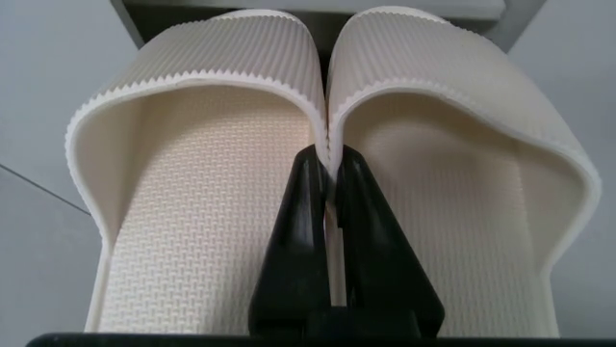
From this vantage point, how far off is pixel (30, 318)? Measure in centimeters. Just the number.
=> 72.2
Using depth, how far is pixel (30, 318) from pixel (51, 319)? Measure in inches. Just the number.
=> 2.0
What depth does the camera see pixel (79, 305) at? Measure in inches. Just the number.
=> 28.4
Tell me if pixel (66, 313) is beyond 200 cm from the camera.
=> no
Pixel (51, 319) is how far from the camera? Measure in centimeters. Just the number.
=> 71.8
